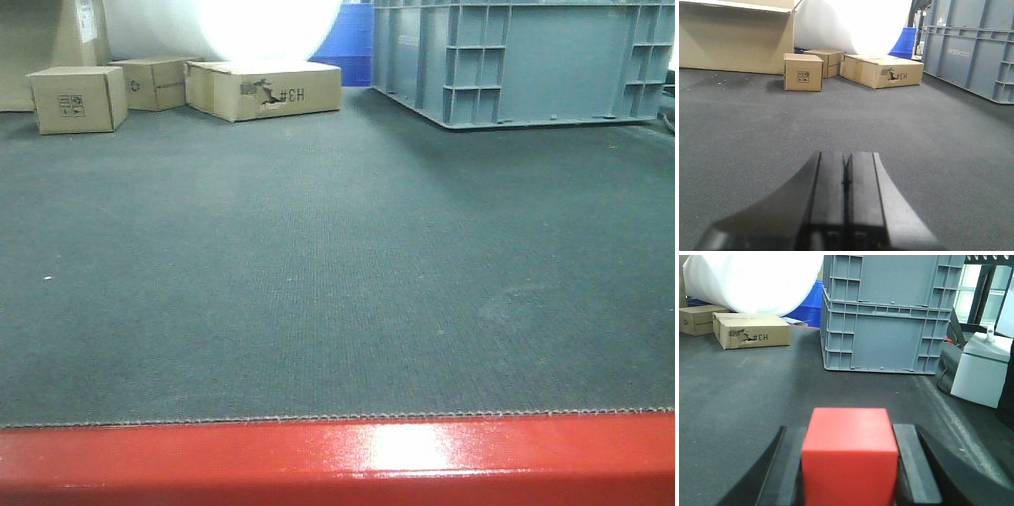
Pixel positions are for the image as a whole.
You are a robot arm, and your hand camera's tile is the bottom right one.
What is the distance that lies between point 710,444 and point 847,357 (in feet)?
1.578

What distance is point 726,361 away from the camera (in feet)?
2.788

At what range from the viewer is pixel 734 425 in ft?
1.784

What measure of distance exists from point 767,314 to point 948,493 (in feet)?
3.908

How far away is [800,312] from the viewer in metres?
1.596

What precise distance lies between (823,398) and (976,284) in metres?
1.958

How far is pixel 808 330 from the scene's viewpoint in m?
1.314

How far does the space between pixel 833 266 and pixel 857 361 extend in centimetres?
30.2

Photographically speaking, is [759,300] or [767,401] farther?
[759,300]

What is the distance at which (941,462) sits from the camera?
8.5 centimetres

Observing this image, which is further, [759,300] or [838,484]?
[759,300]

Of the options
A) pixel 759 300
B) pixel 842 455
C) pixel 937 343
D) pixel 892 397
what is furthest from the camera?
pixel 759 300

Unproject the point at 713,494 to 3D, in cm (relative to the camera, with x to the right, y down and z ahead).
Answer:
(-19.6, 18.1, 38.2)

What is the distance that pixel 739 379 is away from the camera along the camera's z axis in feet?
2.424

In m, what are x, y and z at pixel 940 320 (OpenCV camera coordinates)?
(0.300, -0.164, 0.828)

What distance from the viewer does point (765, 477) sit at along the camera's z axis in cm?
7.9

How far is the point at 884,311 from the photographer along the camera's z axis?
0.797 m

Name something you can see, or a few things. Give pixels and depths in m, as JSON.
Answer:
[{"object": "small matte red cube", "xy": [849, 456], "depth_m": 0.086}]
